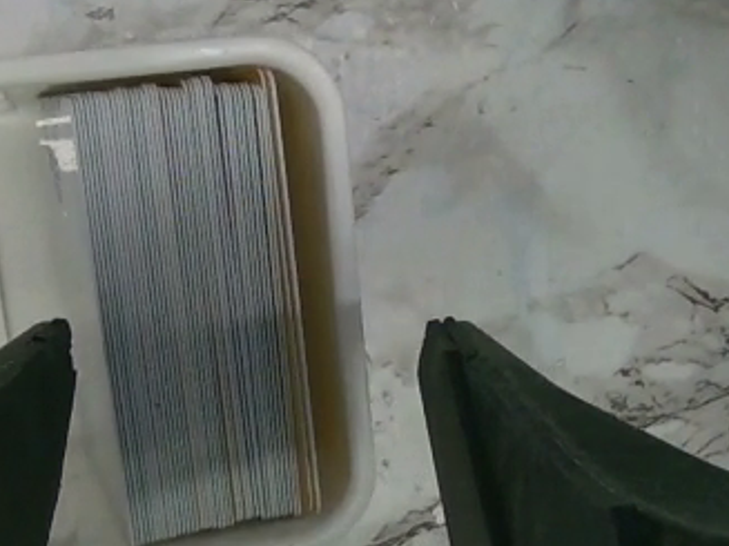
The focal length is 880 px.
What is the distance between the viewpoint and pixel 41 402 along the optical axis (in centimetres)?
12.7

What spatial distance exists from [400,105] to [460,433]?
0.370 ft

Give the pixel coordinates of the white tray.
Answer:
(331,268)

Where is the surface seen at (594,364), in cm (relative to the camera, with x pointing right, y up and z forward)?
(6.5, -2.6, 25.9)

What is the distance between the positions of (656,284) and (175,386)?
0.157 meters

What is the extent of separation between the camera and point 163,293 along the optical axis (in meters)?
0.154

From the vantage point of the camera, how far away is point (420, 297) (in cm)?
23.7

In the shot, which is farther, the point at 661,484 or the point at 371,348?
the point at 371,348

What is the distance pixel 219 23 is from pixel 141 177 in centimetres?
7.1

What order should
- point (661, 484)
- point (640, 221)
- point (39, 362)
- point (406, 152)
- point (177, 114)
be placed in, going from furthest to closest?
point (640, 221)
point (406, 152)
point (177, 114)
point (39, 362)
point (661, 484)

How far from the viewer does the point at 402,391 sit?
9.47 inches

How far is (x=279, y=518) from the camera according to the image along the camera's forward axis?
0.572 feet

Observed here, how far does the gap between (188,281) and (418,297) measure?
3.67 inches

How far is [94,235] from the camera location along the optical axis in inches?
5.82

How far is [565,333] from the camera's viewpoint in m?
0.254

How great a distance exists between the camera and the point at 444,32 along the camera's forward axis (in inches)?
8.82

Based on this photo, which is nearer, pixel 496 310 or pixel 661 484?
pixel 661 484

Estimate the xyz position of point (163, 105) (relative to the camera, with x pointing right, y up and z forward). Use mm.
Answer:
(-35, 29, 148)
